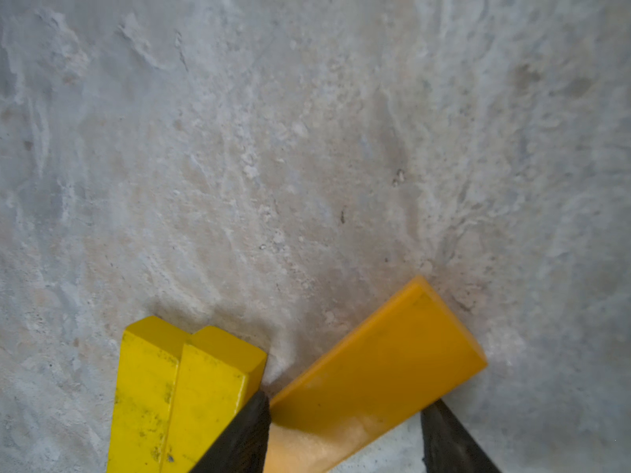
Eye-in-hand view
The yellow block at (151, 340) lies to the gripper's left.
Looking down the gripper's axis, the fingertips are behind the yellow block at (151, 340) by 0.021 m.
